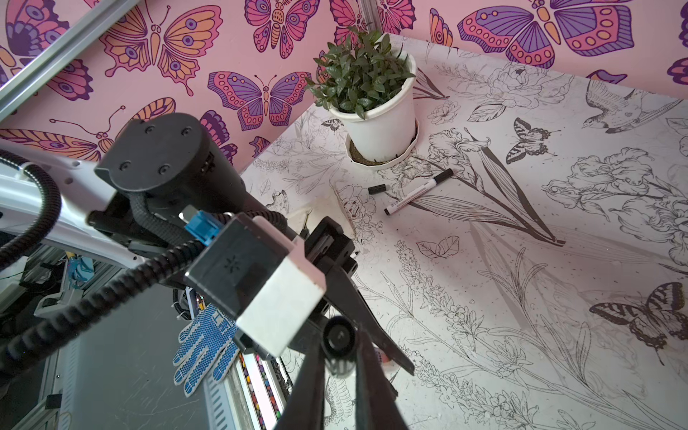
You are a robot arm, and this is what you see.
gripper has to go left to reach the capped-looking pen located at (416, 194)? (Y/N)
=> N.
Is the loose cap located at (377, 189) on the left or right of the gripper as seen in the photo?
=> I'm going with right.
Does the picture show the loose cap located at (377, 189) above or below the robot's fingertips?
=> The loose cap located at (377, 189) appears above the robot's fingertips in the picture.
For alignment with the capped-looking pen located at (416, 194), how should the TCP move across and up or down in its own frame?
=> The gripper should go 5.9 inches right and 3.5 inches down.
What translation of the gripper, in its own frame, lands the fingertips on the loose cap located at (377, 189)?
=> The hand-frame displacement from the fingertips to the loose cap located at (377, 189) is 3.3 inches right, 3.8 inches down and 15.2 inches forward.
